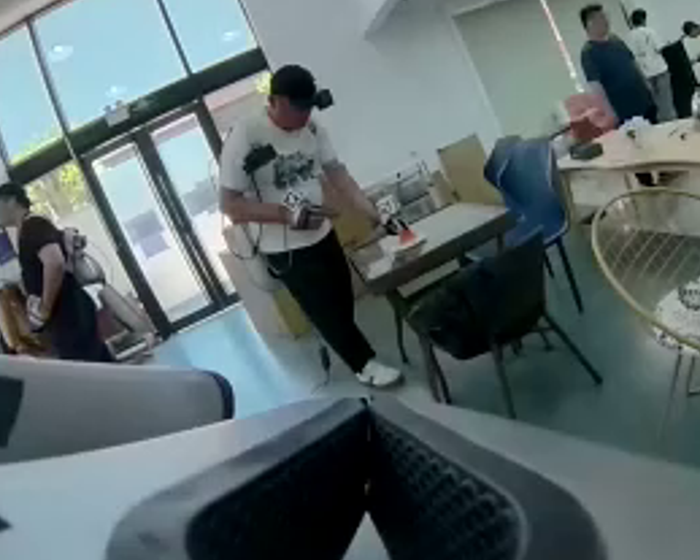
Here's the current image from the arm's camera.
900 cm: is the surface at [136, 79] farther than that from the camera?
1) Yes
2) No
2
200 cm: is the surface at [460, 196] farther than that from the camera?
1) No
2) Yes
2
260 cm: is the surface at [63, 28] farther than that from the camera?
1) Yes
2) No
1
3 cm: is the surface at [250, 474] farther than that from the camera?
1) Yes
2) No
1
